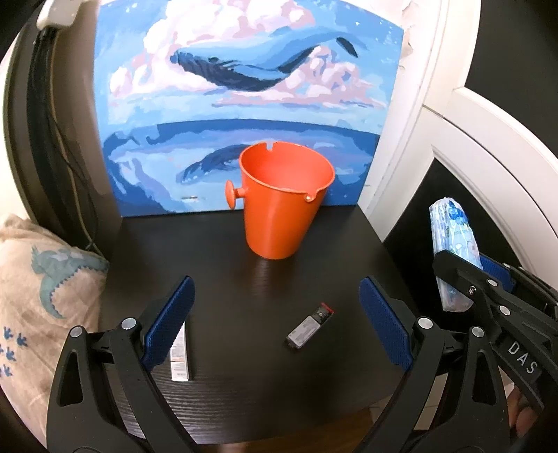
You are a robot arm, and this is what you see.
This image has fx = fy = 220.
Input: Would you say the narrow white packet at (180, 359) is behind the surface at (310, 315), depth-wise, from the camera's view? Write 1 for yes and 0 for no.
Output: 0
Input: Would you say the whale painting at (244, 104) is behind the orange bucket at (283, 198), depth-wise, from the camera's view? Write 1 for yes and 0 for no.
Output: 1
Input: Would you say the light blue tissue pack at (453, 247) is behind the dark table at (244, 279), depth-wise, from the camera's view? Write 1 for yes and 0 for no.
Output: 0
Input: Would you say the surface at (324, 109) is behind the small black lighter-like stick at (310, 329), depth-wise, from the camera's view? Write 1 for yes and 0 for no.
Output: 1
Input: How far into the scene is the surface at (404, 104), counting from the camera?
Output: I'd say 33.8 cm.
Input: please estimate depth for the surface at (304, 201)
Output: 23.4 cm.
